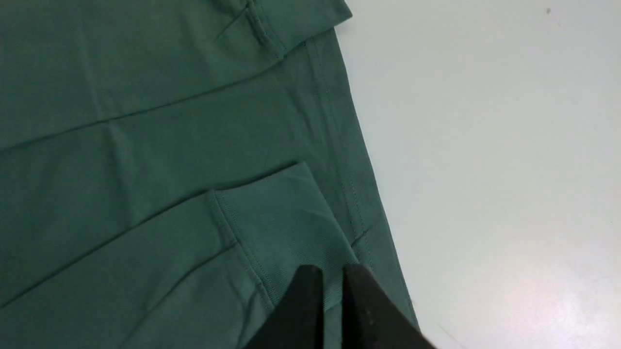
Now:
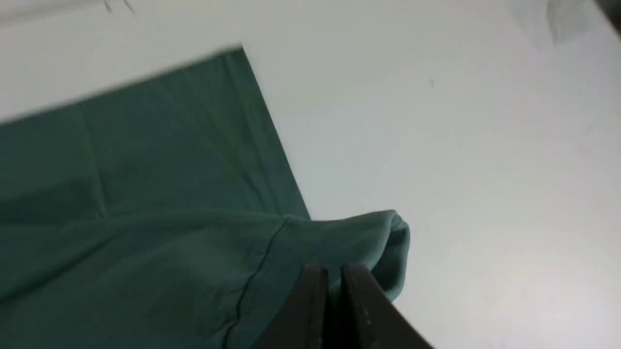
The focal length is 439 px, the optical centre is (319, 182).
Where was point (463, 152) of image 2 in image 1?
[560, 95]
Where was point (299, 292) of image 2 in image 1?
on the gripper
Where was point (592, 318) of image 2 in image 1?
out of view
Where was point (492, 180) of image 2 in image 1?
[592, 134]
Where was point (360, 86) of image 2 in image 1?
out of view
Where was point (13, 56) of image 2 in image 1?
out of view
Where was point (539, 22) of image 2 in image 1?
out of view
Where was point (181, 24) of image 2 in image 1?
out of view
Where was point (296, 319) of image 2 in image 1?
on the gripper
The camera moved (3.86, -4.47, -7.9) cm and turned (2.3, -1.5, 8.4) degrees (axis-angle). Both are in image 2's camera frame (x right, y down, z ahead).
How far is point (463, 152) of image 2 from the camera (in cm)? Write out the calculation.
In image 1: (560, 95)
Lens distortion: small
Corrected for the turn = (560, 95) rotated by (-2.3, 1.5, -8.4) degrees = (559, 77)
Shift in x = 559 − 463 = 96 px
Pixels from centre = 559 − 319 = 240 px
Depth = (focal length × move right − pixels from centre × move ahead) / shift = (439 × 3.86 − 240 × (-7.9)) / 96 = (1694.54 − (-1896)) / 96 = 3590.54 / 96 = 37.4 cm
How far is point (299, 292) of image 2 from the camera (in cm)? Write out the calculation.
In image 1: it moves with the camera, so can't triangulate
Depth ≈ 9.8 cm
